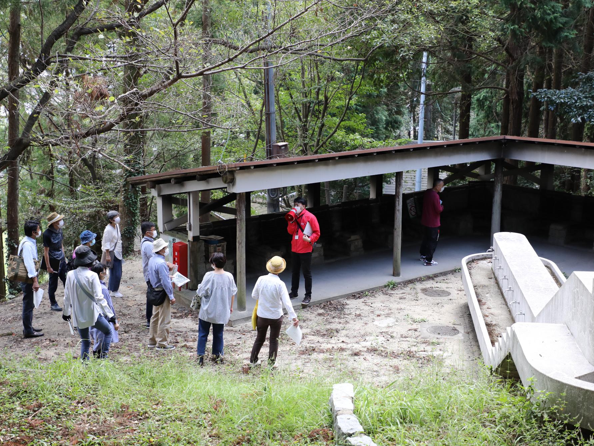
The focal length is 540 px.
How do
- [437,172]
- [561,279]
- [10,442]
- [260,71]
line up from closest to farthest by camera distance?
[10,442], [561,279], [437,172], [260,71]

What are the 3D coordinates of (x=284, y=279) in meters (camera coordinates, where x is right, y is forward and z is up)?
(-0.28, 11.86, -1.23)

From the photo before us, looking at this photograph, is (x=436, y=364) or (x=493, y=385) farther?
(x=436, y=364)

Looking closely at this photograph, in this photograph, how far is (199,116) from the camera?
37.1ft

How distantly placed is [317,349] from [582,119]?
42.0ft

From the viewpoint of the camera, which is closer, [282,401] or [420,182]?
[282,401]

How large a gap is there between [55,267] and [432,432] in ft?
23.0

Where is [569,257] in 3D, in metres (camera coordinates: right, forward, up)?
(6.70, 13.27, -0.85)

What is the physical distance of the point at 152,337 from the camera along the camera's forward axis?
778 cm

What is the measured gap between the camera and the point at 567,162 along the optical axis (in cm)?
1190

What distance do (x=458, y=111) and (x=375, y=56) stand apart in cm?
1922

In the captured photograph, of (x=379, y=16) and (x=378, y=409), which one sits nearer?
(x=378, y=409)

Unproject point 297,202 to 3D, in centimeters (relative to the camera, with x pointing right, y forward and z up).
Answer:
(1, 950, 36)

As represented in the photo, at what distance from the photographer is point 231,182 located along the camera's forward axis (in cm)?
904

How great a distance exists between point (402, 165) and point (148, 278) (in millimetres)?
6207

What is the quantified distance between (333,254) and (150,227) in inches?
242

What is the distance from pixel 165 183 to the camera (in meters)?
9.82

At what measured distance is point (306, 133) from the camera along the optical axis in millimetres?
22685

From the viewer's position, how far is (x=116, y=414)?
202 inches

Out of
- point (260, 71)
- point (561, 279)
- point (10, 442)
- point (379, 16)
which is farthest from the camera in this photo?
point (260, 71)

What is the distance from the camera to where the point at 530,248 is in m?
9.49

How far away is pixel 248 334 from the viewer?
28.9ft

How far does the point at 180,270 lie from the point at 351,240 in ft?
15.9
